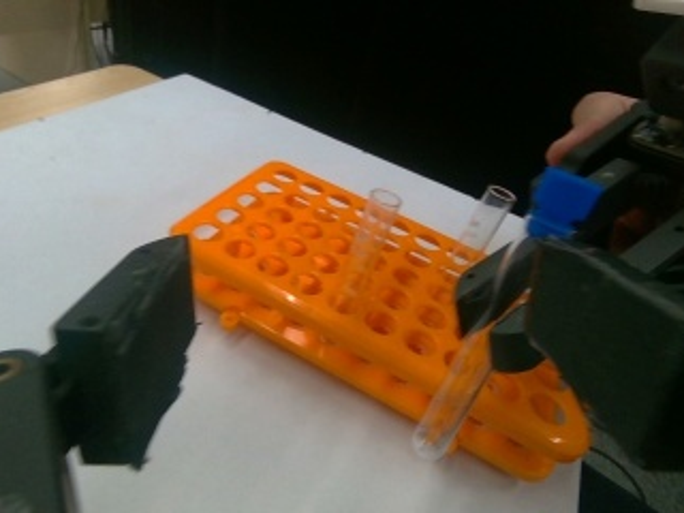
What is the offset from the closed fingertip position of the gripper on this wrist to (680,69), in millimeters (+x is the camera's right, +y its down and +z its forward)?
(113, -66, 54)

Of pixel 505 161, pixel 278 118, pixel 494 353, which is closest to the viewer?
pixel 494 353

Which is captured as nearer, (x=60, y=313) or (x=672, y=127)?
(x=672, y=127)

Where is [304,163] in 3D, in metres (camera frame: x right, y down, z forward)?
(-0.037, -0.090, 0.451)

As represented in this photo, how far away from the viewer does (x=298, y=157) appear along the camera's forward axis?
0.46 meters

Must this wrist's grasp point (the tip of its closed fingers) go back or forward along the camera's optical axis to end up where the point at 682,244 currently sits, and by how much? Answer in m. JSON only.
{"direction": "forward", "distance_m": 0.038}

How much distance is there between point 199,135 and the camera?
446 mm

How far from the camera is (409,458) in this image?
245mm

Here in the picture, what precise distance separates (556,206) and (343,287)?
134 millimetres

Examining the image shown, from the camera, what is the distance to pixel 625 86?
83.8 cm

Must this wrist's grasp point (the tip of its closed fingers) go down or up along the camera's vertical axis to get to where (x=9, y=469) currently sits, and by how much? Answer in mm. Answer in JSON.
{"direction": "down", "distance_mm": 22}

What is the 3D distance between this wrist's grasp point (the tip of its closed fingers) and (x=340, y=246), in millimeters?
185

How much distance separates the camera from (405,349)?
0.24m

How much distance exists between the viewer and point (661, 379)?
6.8 centimetres

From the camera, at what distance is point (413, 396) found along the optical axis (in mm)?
250

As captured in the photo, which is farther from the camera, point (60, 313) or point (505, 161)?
point (505, 161)

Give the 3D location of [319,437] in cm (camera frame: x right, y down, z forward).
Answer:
(-1.2, 9.5, 24.3)

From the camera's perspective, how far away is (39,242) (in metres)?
0.30

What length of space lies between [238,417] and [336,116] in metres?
1.02

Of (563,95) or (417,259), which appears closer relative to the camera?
(417,259)

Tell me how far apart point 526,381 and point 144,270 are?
210 mm

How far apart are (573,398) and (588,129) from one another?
0.428 ft

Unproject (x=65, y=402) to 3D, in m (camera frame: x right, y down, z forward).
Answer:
(-0.044, 0.023, 0.070)

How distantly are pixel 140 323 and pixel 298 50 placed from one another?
47.23 inches

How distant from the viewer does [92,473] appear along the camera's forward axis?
0.20 m

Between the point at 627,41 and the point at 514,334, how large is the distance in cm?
88.4

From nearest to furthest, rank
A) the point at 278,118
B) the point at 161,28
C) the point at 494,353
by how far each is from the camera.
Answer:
the point at 494,353
the point at 278,118
the point at 161,28
